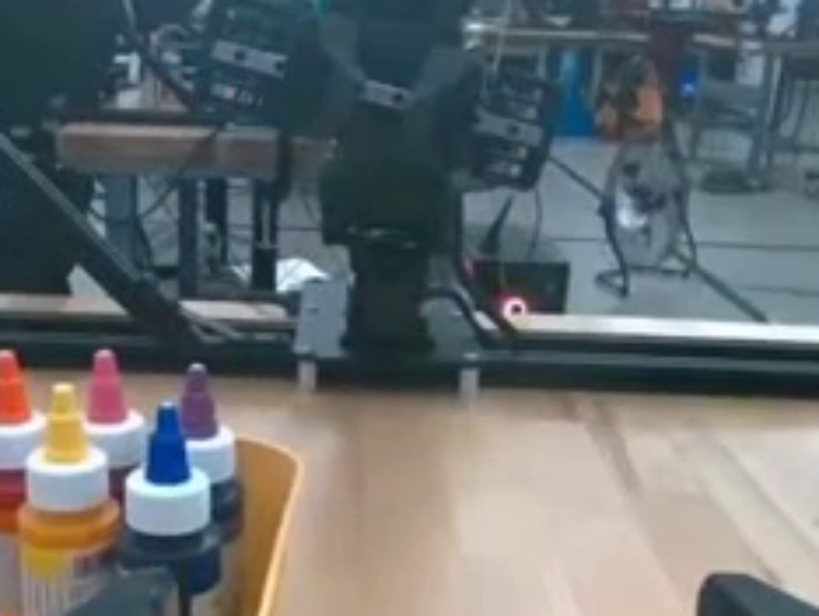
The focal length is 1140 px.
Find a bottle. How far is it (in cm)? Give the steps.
Location: (166, 544)
Edges: (121, 565), (219, 562)
Apparent span = √((219 − 121)² + (565 − 562)²) = 98 px
Physical span ≈ 3.1 cm
Depth = focal length × physical span / apparent span = 1140 × 3.1 / 98 = 36.1 cm
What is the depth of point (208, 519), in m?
0.367
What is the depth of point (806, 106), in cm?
447.2
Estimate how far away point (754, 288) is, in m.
3.858
